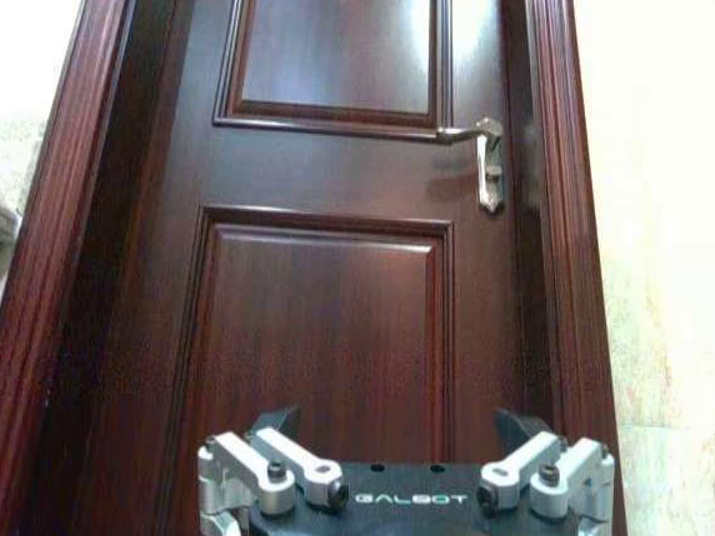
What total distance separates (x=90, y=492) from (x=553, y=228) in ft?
2.45

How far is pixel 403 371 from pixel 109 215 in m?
0.50

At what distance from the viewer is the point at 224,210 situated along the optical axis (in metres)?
0.73

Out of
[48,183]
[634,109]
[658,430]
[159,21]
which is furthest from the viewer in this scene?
[159,21]

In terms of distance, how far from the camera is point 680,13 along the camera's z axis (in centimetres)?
70.8

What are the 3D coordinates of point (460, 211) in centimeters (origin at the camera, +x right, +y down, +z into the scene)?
(18.6, -7.5, 71.7)

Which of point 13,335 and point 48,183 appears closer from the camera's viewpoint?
point 13,335

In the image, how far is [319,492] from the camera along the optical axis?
0.465 feet

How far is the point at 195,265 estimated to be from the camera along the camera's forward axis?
0.70 m

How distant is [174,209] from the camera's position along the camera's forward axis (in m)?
0.72

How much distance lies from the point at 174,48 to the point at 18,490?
1.992ft

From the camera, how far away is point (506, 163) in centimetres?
73.3

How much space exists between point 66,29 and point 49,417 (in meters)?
0.49

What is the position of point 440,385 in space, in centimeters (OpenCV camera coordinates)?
(13.5, 14.2, 64.2)

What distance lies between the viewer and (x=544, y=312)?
1.924 ft

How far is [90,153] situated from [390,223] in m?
0.47

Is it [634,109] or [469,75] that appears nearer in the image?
[634,109]

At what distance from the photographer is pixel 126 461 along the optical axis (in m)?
0.62

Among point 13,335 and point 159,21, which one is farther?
point 159,21

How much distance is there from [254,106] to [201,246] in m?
0.23

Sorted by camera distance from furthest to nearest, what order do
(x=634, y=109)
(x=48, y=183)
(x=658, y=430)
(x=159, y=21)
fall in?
1. (x=159, y=21)
2. (x=634, y=109)
3. (x=48, y=183)
4. (x=658, y=430)

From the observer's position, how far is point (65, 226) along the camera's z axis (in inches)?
23.16

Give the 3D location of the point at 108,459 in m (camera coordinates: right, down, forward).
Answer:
(-0.374, 0.216, 0.619)
